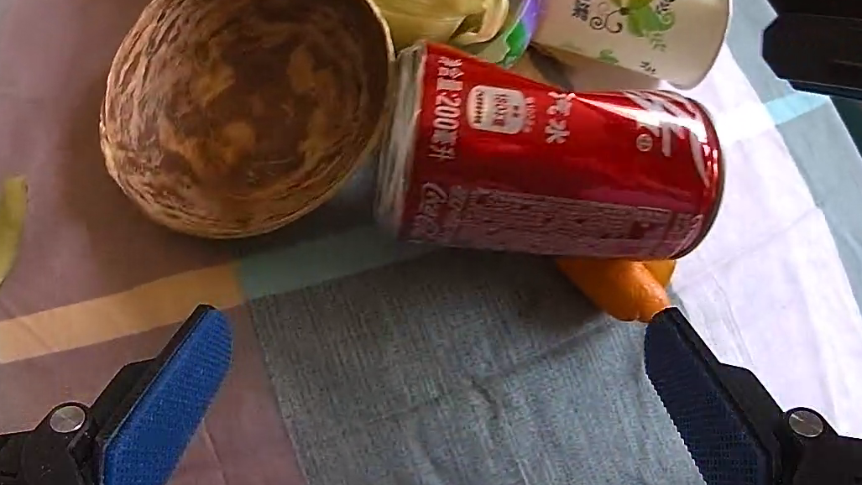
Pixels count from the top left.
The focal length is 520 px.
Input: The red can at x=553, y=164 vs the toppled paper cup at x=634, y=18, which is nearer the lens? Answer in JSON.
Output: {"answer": "red can"}
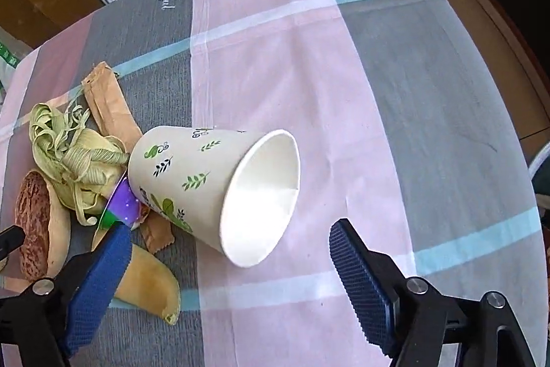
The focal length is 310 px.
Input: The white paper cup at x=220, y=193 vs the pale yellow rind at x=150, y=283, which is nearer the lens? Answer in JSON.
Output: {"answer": "white paper cup"}
